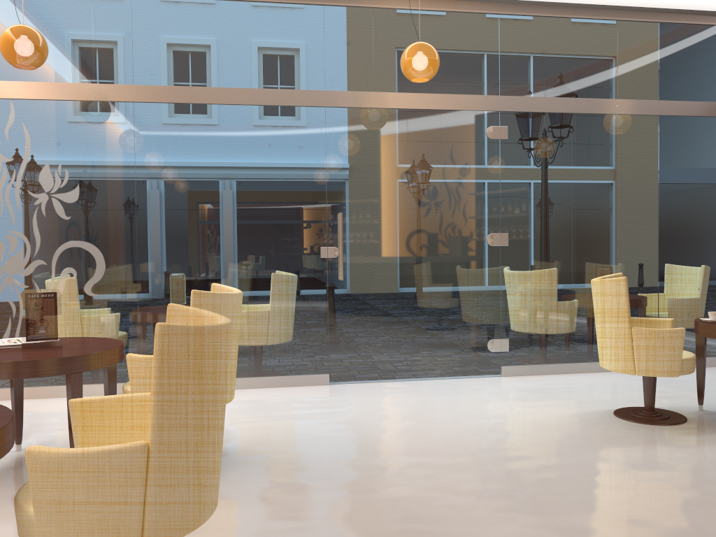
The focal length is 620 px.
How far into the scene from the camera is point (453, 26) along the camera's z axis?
5707 millimetres

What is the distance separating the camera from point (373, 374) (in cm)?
567

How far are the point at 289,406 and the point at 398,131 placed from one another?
8.62 ft

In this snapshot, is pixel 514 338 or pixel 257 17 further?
pixel 514 338

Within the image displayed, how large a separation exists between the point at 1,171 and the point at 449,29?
4.08 metres

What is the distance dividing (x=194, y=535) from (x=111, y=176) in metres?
3.53

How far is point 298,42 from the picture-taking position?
5.49 m

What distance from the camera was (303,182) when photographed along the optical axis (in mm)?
5523

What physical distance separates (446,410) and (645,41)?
413 cm

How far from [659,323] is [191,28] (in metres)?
4.50

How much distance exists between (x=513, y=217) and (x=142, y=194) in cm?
336

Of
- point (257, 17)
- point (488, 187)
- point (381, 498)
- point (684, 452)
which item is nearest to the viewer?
point (381, 498)

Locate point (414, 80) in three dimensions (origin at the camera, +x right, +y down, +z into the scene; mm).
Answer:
(436, -1461, 4807)

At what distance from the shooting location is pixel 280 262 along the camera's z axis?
551cm

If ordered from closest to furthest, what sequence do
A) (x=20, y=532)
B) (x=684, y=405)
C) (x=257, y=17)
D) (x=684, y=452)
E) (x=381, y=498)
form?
1. (x=20, y=532)
2. (x=381, y=498)
3. (x=684, y=452)
4. (x=684, y=405)
5. (x=257, y=17)

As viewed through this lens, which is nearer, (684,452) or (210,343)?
(210,343)

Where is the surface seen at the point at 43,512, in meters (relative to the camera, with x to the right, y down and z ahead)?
(-0.87, 0.68, 1.72)

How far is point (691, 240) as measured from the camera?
242 inches

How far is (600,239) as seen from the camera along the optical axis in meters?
6.00

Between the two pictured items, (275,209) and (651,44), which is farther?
(651,44)

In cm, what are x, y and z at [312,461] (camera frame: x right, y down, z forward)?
(-26, 111, 357)

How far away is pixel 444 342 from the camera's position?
5774 millimetres

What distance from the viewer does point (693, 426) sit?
13.7 feet
